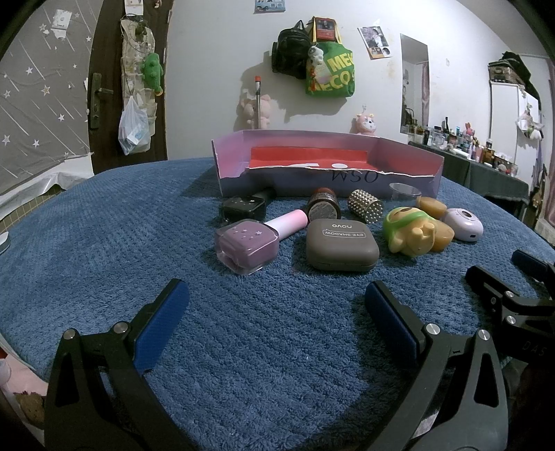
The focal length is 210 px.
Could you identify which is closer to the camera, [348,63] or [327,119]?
[348,63]

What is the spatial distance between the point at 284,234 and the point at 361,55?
1.62 m

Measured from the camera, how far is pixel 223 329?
92mm

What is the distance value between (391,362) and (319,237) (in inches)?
3.43

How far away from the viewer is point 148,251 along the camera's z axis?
0.476 ft

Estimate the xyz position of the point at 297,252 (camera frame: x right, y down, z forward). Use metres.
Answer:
(0.016, 0.022, 0.151)

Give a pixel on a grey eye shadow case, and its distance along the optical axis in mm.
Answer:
[342,245], 128 mm

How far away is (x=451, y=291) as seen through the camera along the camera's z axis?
4.03 inches

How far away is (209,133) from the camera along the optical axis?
134.6 centimetres

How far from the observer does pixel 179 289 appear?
9.6 cm

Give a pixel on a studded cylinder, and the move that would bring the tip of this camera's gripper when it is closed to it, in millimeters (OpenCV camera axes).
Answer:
(366, 205), offset (84, -49, 54)

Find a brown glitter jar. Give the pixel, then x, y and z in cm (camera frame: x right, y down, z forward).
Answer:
(323, 205), at (4.0, -1.4, 17.8)

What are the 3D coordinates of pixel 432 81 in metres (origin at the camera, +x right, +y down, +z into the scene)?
(1.305, -1.167, 1.118)

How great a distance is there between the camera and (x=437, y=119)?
1274mm

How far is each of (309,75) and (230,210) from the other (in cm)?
126.2

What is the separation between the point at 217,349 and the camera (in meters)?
0.08

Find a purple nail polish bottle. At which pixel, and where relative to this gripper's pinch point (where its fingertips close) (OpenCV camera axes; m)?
(248, 245), offset (-0.016, -0.021, -0.004)

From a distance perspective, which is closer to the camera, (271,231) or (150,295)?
(150,295)

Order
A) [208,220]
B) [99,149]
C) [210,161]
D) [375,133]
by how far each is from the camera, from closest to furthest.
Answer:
[208,220] → [210,161] → [99,149] → [375,133]

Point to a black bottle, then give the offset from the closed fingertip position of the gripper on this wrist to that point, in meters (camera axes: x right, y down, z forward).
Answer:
(243, 207), offset (-0.027, -0.046, 0.045)

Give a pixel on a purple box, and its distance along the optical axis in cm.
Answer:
(326, 180), 23.4 cm

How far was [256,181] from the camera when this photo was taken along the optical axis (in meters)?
0.23

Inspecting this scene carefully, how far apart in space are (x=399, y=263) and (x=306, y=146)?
1.139 ft
